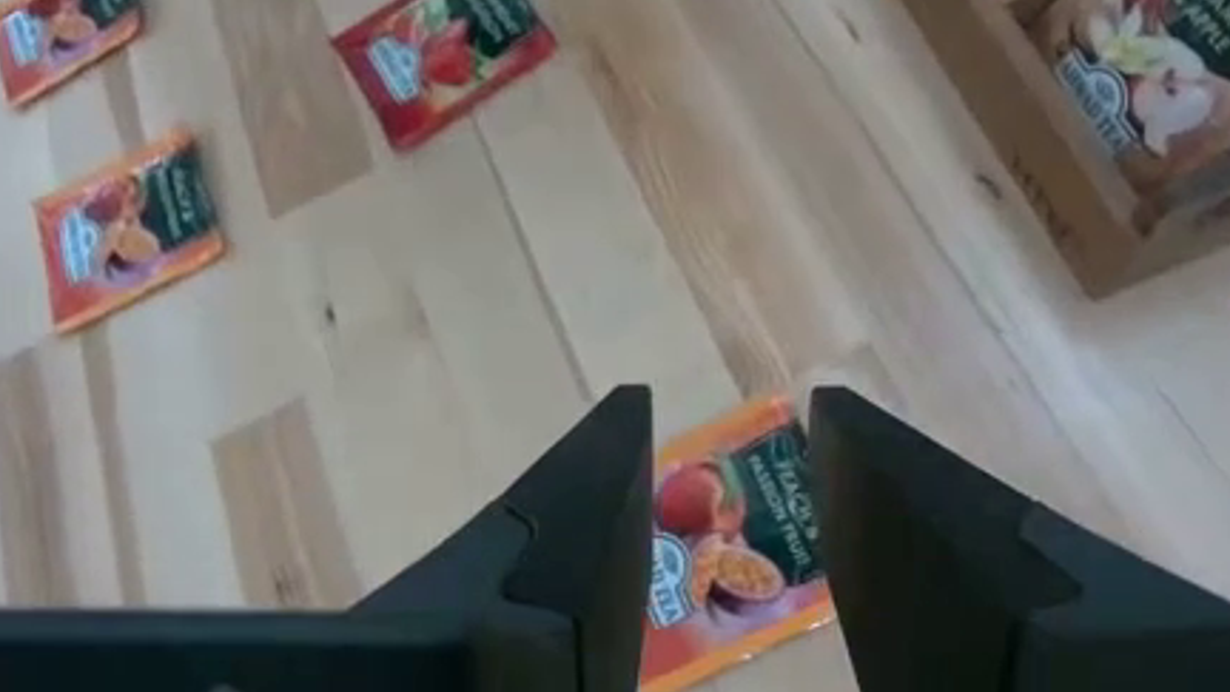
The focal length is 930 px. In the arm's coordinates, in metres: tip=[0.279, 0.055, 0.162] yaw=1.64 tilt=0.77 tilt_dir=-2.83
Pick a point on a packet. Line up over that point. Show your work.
Packet: pixel (738, 593)
Spot straight below the gripper: (816, 547)
Gap right in the image ≈ -0.023 m
Gap up in the image ≈ -0.012 m
Image right, in the arm's axes = (cos(yaw), sin(yaw)) = (cos(1.64), sin(1.64)) = (-0.069, 0.998)
Image up, in the arm's axes = (-sin(yaw), cos(yaw)) = (-0.998, -0.069)
Move = gap right × image right + gap up × image up = -0.023 × (-0.069, 0.998) + (-0.012) × (-0.998, -0.069) = (0.014, -0.022) m
Goal = tip + move = (0.279, 0.055) + (0.014, -0.022) = (0.293, 0.033) m
Length of the move = √(0.014² + (-0.022)²) = 0.026 m
Lined up before moving (within 0.02 m)? 0.026 ≥ 0.02, so no
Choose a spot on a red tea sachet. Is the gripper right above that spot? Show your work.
Red tea sachet: pixel (454, 41)
Spot straight below the gripper: (816, 547)
Gap right in the image ≈ -0.128 m
Gap up in the image ≈ 0.191 m
Image right, in the arm's axes = (cos(yaw), sin(yaw)) = (cos(1.64), sin(1.64)) = (-0.069, 0.998)
Image up, in the arm's axes = (-sin(yaw), cos(yaw)) = (-0.998, -0.069)
Move = gap right × image right + gap up × image up = -0.128 × (-0.069, 0.998) + 0.191 × (-0.998, -0.069) = (-0.182, -0.141) m
Goal = tip + move = (0.279, 0.055) + (-0.182, -0.141) = (0.097, -0.086) m
Length of the move = √((-0.182)² + (-0.141)²) = 0.230 m
Lined up (within 0.02 m)? 0.230 ≥ 0.02, so no
